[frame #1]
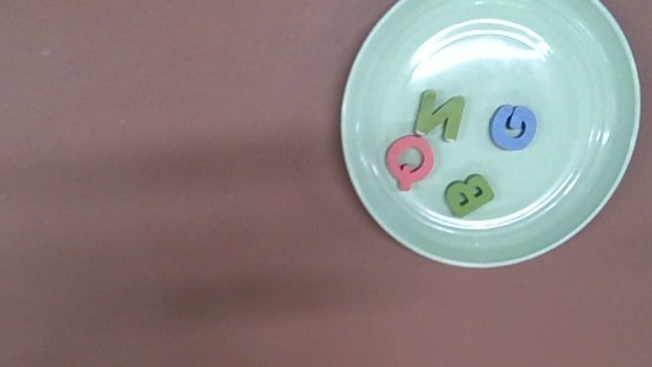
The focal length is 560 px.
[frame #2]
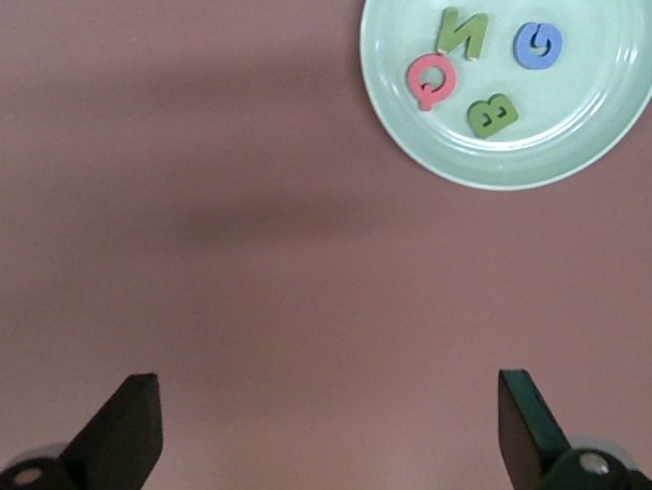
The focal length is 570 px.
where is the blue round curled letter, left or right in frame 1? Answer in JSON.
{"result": "right"}

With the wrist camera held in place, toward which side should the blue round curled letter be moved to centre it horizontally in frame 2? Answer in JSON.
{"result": "left"}

